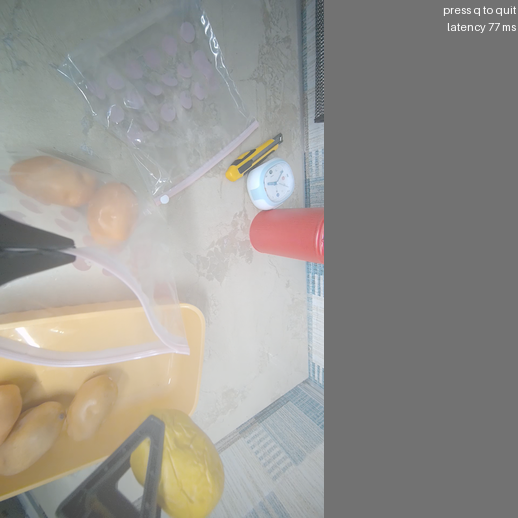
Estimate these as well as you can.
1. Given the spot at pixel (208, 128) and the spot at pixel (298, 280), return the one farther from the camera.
the spot at pixel (298, 280)
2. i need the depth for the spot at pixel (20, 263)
6.3 centimeters
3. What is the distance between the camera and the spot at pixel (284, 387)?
58.0 centimeters
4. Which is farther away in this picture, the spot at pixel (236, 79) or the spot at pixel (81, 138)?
the spot at pixel (236, 79)
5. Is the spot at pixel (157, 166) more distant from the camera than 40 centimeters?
no
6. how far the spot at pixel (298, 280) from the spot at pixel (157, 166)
48.1 centimeters
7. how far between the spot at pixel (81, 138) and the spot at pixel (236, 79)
30.8 centimeters
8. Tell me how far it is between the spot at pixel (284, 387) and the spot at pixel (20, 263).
78.8 centimeters
